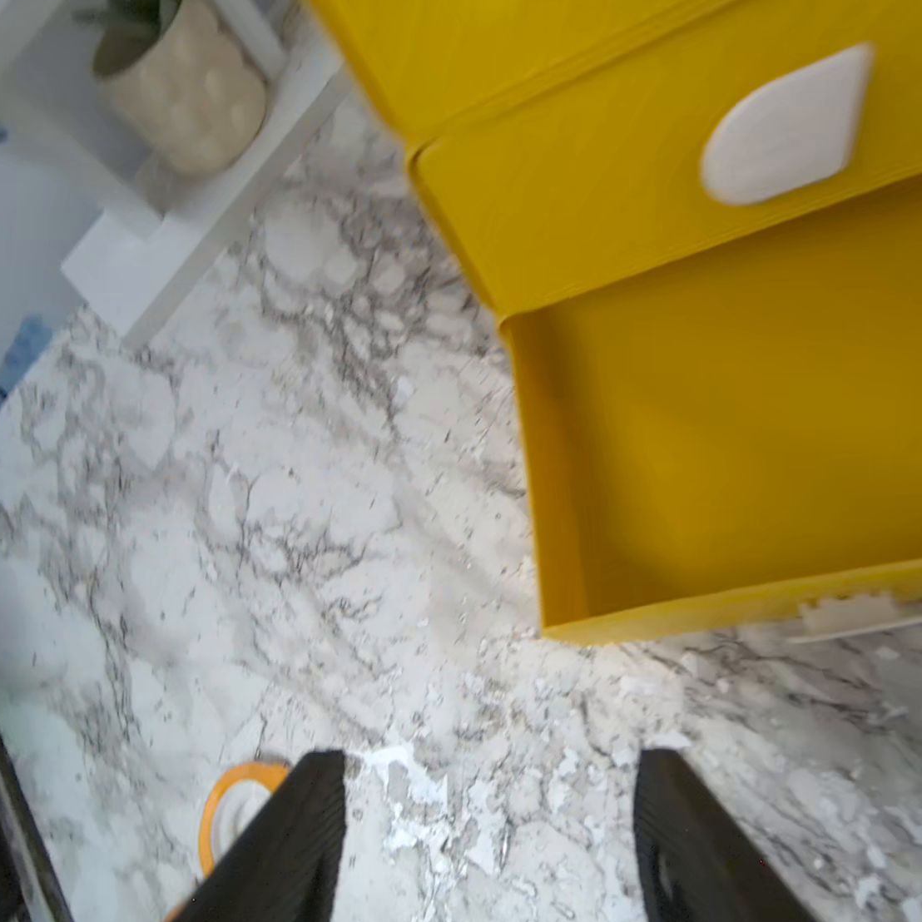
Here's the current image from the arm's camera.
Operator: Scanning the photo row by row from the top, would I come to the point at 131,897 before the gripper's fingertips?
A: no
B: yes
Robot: A
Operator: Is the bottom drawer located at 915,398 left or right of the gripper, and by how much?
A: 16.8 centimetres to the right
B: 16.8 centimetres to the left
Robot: A
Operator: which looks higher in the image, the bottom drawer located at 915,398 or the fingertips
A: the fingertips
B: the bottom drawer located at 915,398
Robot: B
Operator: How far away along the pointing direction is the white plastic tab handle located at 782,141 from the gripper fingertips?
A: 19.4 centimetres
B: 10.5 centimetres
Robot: B
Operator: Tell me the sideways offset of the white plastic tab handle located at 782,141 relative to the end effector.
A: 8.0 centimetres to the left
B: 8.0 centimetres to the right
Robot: B
